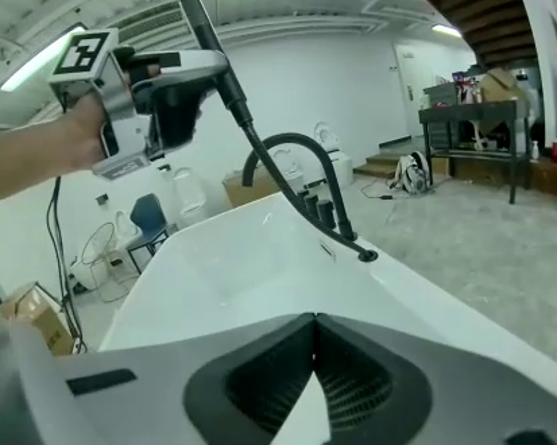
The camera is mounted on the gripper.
[request] The faucet located at (333,182) or point (337,54): which one is farther away from the camera?
[reply] point (337,54)
[request] What's the distance to the holder located at (366,255) from the camera position? (in centimeters)
[reply] 40 centimeters
[request] Need depth of point (359,35) from the camera. (in centimeters)
[reply] 259 centimeters
[request] At what distance from the camera does point (291,147) appear? (in centimeters)
[reply] 299 centimeters
[request] depth of point (367,84)
(in centimeters)
[reply] 288 centimeters
[request] What's the depth to point (202,165)? (in centimeters)
[reply] 284 centimeters
[request] What's the distance to point (286,117) from the camera position? (in centimeters)
[reply] 284 centimeters
[request] What is the distance between the holder located at (366,255) and the faucet located at (333,182), measured point to point? (in centimeters)
[reply] 18 centimeters
